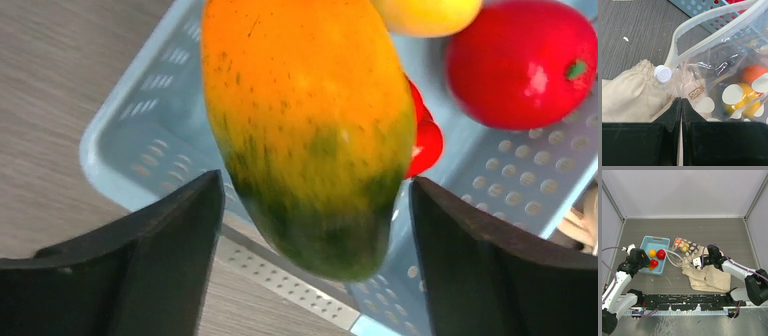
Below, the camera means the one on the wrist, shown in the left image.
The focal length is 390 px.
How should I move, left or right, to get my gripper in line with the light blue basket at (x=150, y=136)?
left
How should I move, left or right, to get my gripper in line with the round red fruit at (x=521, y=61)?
right
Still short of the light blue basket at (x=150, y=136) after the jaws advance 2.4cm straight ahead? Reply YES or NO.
YES
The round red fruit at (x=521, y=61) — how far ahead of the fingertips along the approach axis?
approx. 7.5cm
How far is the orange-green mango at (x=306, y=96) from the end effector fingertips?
approx. 4.9cm
